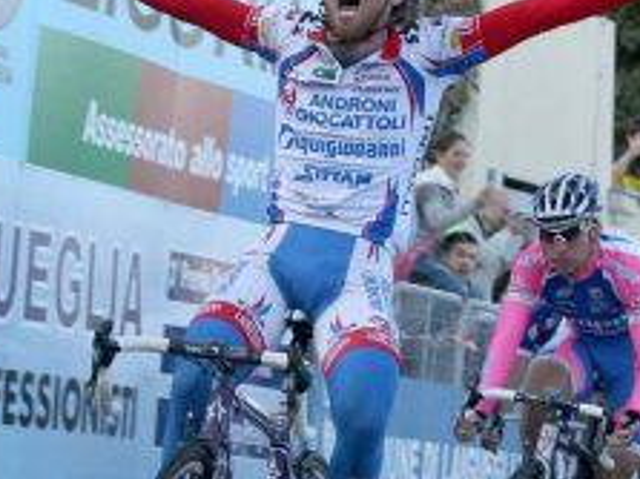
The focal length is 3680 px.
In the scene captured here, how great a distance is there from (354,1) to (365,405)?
1.31 meters

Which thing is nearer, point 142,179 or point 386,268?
point 386,268

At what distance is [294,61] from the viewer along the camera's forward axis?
37.1 ft

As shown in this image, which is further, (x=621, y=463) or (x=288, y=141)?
(x=621, y=463)

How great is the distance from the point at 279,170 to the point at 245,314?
77 centimetres

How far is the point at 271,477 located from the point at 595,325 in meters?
6.53

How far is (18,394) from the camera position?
17.8 meters

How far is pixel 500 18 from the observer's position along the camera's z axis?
11.5 m

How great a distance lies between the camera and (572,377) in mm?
16737

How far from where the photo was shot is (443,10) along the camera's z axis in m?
30.9

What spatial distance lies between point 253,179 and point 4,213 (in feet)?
9.84

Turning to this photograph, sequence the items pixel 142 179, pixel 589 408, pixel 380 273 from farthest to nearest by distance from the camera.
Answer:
pixel 142 179 > pixel 589 408 > pixel 380 273

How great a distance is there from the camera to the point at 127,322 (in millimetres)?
18816

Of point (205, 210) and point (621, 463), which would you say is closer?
point (621, 463)

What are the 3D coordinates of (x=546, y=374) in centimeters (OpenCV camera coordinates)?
(103, 61, 1674)

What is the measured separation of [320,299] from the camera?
10.8 meters

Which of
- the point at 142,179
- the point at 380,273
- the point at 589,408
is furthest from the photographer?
the point at 142,179

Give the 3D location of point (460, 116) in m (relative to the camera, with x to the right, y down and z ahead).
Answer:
(1.19, -1.05, 31.23)

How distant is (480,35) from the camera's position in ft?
37.7

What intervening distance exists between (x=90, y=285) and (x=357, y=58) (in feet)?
24.1

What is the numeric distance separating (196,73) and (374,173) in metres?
8.83

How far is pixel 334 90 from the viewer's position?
36.9ft

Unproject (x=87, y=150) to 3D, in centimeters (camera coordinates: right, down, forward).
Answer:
(-117, -45, 1847)
